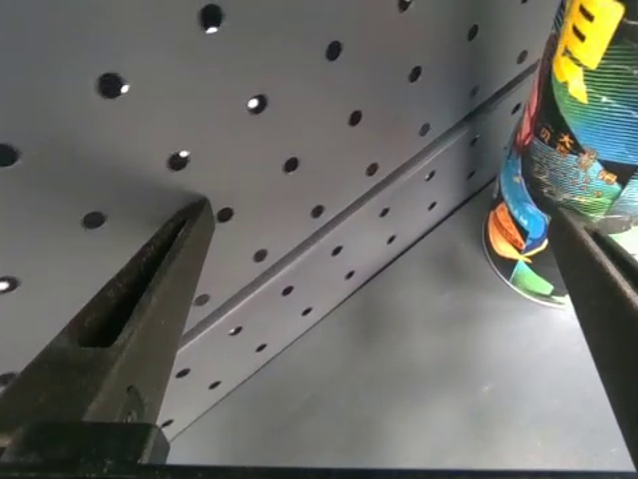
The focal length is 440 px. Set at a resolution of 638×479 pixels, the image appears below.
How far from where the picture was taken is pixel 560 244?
117 mm

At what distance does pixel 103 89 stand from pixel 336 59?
57 mm

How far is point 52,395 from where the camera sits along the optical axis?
0.07 meters

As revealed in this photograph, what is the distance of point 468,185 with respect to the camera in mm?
201

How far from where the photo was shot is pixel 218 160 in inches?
4.47

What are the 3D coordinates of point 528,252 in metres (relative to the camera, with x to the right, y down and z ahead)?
(0.082, 0.005, 0.164)

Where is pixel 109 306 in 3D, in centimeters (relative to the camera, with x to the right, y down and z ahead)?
(-4.3, 1.4, 9.1)

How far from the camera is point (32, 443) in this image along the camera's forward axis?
6.3 cm

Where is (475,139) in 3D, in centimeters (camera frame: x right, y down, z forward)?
(6.6, -4.2, 18.0)

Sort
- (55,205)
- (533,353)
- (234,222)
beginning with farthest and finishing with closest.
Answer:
(533,353) > (234,222) > (55,205)

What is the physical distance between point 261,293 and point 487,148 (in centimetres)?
11.7

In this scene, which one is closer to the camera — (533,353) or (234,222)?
(234,222)

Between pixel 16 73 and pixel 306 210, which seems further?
pixel 306 210

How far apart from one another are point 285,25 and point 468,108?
91 mm

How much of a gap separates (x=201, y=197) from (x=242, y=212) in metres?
0.01

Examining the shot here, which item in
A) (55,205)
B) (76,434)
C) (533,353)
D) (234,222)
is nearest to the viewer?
(76,434)

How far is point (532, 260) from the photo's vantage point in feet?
0.54

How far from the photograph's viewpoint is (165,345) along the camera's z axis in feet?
0.32

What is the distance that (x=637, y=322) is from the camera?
0.274 feet

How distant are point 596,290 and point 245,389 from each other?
0.14 m

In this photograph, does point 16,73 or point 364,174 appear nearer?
point 16,73

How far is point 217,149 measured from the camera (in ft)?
0.36

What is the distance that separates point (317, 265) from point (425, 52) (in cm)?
8.5
